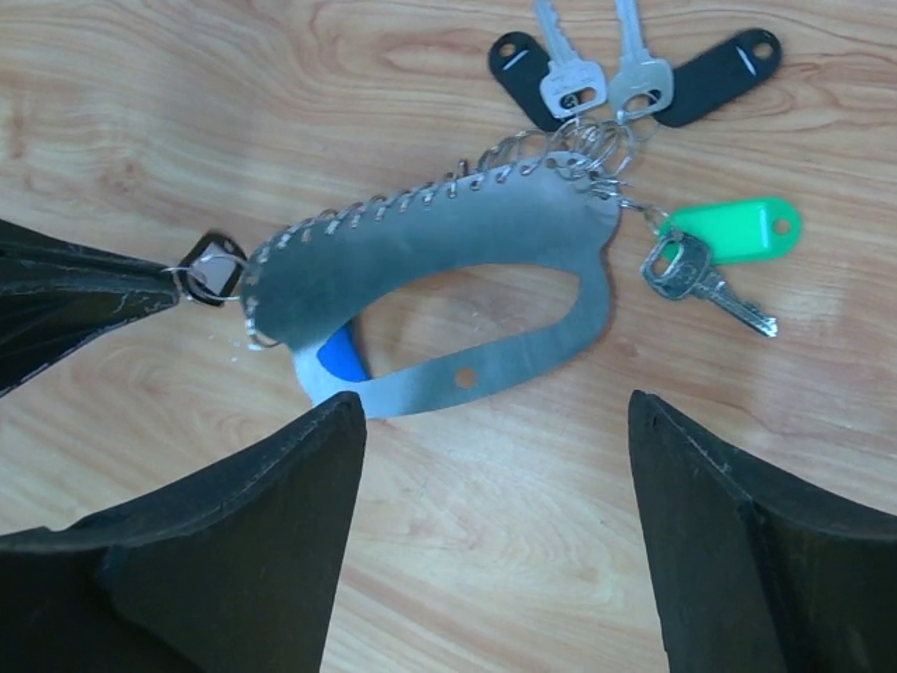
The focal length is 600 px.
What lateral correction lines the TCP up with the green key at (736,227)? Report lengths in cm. right 9.1 cm
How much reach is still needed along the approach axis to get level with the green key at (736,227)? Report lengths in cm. 8.5 cm
